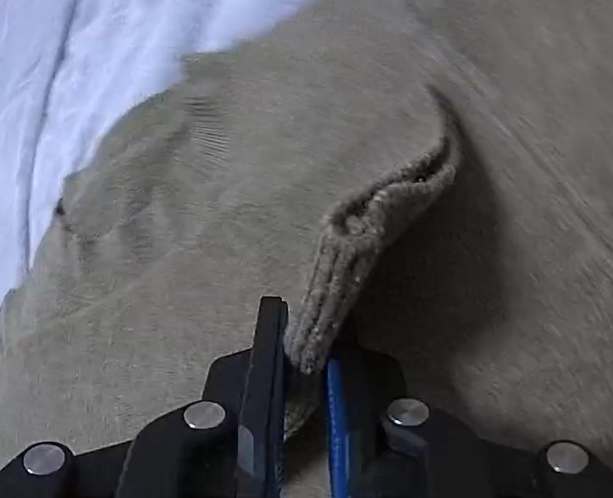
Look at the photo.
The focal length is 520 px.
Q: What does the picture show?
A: A black robotic gripper is at a folded, ribbed edge of a knitted garment that lies on a pale cloth.
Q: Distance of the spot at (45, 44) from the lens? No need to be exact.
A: It's about 478 mm away.
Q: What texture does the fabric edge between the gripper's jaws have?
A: It has a ribbed knit texture with raised ridges.
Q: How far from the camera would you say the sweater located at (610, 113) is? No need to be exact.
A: About 100 mm from the camera.
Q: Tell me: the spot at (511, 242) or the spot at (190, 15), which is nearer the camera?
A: Pretty sure it's the spot at (511, 242).
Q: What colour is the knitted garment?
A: Greyish brown
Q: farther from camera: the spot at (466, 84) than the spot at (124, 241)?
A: No
